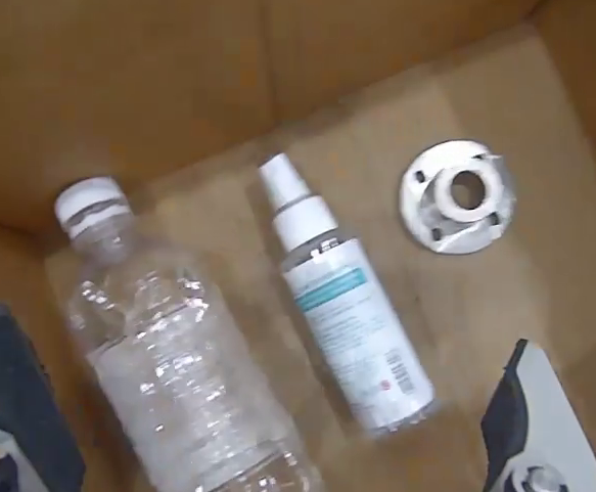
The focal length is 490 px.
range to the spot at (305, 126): 30 cm
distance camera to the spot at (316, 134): 30 cm
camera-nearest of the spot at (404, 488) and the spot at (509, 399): the spot at (509, 399)
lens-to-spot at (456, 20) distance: 27 cm
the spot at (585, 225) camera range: 29 cm
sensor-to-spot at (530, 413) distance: 10 cm
